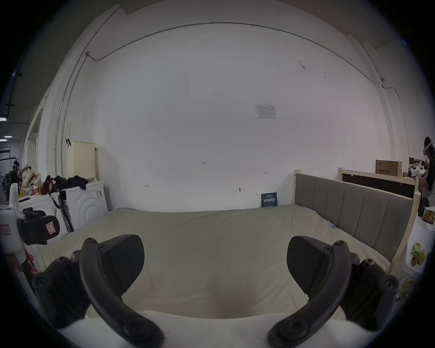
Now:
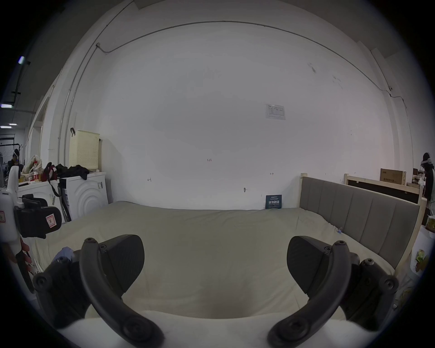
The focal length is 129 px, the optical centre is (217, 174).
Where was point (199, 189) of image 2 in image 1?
[195, 192]
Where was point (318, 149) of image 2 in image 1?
[310, 145]
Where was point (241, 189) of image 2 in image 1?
[236, 190]
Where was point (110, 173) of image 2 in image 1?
[108, 181]
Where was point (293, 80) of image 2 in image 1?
[283, 79]
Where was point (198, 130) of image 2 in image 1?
[191, 134]
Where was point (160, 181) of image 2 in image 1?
[157, 186]
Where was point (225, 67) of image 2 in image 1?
[214, 70]
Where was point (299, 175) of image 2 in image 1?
[292, 172]
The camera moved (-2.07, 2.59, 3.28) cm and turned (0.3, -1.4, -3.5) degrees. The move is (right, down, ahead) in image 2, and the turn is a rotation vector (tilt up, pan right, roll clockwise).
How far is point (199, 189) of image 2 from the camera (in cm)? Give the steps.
Same point in image 1: (195, 192)
Lens distortion: small
Without the rotation = (195, 192) rotated by (-0.3, 1.4, 3.5) degrees = (197, 191)
Parallax in x = 197 − 199 = -2 px, too small to triangulate
Depth ≈ 122.1 cm
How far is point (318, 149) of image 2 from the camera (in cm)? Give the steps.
Same point in image 1: (310, 145)
Lens distortion: too large to triangulate
Depth ≈ 115.2 cm
